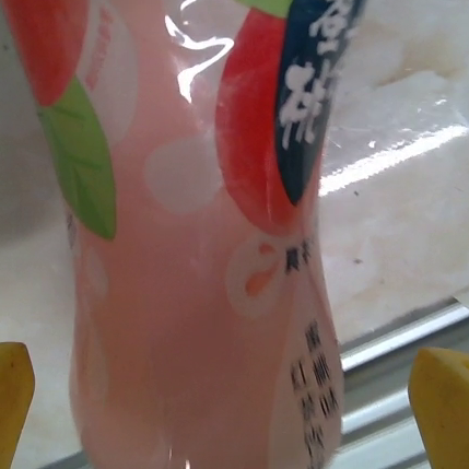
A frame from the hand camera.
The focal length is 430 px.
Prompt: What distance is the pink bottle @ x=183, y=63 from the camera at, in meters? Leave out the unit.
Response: 0.059

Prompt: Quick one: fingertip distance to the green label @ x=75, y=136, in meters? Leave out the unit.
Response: 0.059

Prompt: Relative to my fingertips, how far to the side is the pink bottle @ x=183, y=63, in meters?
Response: left 0.006

